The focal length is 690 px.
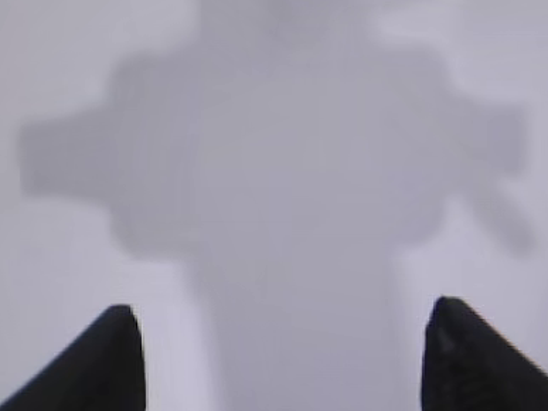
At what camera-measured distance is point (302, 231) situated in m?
0.160

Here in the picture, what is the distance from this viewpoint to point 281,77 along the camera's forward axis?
157 mm

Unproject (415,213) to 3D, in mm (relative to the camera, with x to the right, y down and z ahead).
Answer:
(33, 2, 161)

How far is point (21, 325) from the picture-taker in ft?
0.525

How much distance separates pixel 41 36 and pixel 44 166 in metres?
0.029

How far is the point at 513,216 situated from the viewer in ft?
0.528

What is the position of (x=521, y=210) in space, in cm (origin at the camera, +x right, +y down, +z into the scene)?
(5.8, 0.1, 16.1)

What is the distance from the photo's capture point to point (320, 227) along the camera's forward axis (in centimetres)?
16.0

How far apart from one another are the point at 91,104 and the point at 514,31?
0.096 metres

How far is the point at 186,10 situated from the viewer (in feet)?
0.510

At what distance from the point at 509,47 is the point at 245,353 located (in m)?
0.092

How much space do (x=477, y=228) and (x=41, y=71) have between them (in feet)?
0.344

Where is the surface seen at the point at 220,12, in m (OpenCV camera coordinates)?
(-0.012, -0.043, 0.156)

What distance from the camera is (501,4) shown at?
0.513 ft

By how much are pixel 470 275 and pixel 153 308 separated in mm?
74

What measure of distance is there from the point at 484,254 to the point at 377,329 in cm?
3.1

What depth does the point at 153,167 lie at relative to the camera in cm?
15.8

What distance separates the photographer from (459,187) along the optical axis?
0.526ft
